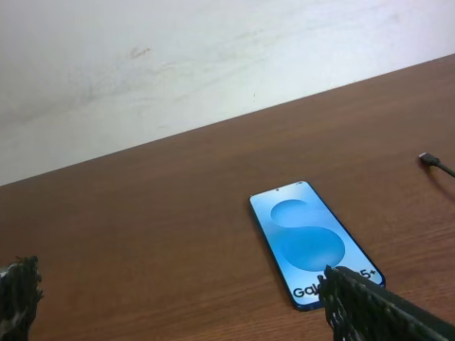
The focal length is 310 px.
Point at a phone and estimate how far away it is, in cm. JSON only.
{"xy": [313, 244], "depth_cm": 29.2}
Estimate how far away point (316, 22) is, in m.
0.537
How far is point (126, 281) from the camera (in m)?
0.333
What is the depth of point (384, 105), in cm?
48.9
